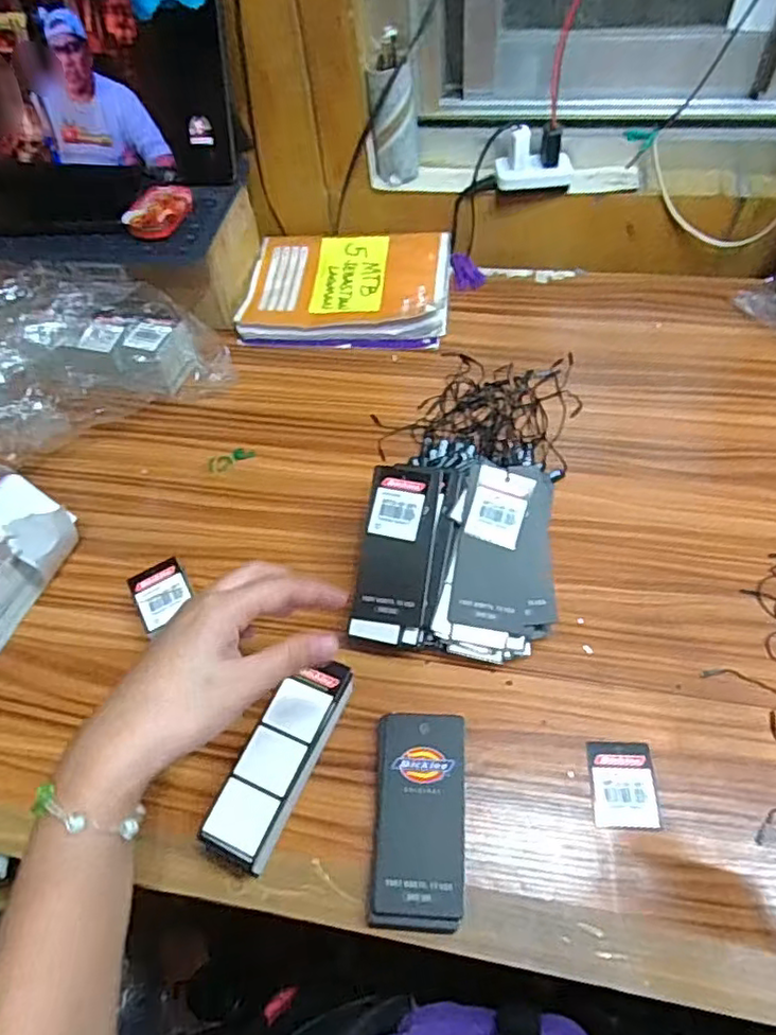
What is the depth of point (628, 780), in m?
0.39
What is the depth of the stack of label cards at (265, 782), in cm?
39.7
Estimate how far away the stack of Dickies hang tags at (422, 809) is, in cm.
38.2
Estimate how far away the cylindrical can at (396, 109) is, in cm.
62.5
